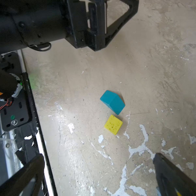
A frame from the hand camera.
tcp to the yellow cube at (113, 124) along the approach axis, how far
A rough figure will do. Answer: approximately 12 cm
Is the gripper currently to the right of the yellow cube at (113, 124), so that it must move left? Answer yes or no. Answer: no
